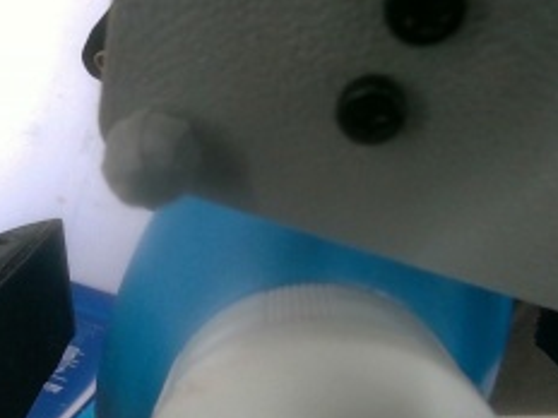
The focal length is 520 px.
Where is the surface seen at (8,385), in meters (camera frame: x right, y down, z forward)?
(-0.048, 0.031, 0.089)

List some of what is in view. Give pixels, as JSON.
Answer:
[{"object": "white cap", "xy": [330, 399]}]

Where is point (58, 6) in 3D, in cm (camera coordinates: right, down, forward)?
(-14.3, -13.2, 32.9)

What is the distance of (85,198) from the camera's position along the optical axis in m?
0.354

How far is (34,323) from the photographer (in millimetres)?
100

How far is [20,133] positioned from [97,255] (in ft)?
0.323

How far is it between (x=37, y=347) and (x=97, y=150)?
26.7cm

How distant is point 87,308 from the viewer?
1.098 feet

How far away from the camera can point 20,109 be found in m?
0.340

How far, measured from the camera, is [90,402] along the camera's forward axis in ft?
0.788

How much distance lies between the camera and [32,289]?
9.9 centimetres

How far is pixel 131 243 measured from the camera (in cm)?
36.3

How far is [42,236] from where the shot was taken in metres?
0.106
